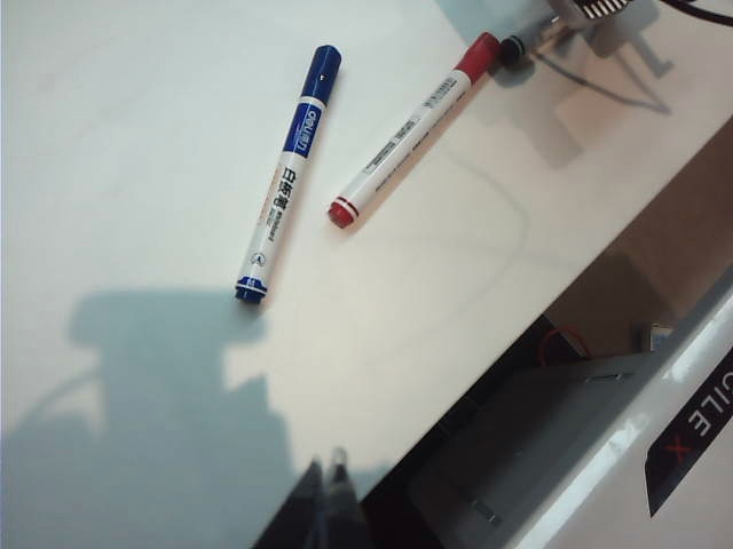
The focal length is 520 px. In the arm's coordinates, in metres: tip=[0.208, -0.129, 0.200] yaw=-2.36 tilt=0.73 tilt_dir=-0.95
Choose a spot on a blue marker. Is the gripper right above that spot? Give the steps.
Blue marker: at (288, 176)
Going straight down, the gripper lands at: (308, 420)
Gap right in the image: about -0.017 m
Gap up in the image: about 0.124 m
Image right, in the arm's axes = (cos(yaw), sin(yaw)) = (cos(-2.36), sin(-2.36)) = (-0.710, -0.704)
Image up, in the arm's axes = (-sin(yaw), cos(yaw)) = (0.704, -0.710)
Move = gap right * image right + gap up * image up = -0.017 * (-0.710, -0.704) + 0.124 * (0.704, -0.710) = (0.099, -0.076) m
New position = tip + move = (0.208, -0.129) + (0.099, -0.076) = (0.307, -0.205) m
Distance to move = sqrt(0.099^2 + (-0.076)^2) = 0.125 m
Lined up (within 0.02 m)? 0.125 >= 0.02, so no
